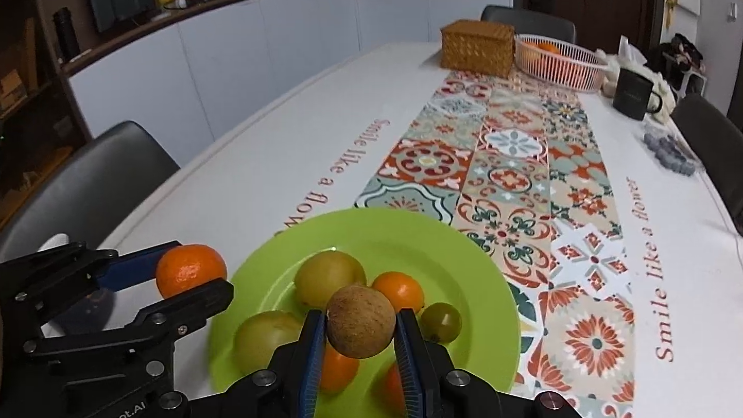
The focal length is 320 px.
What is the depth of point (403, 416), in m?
0.169
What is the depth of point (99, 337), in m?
0.085
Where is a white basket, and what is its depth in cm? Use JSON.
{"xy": [580, 70], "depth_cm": 50.2}
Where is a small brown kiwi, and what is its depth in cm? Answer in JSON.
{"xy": [359, 314], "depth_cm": 10.7}
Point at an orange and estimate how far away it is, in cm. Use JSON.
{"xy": [185, 267], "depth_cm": 14.1}
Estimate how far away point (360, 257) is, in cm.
26.4
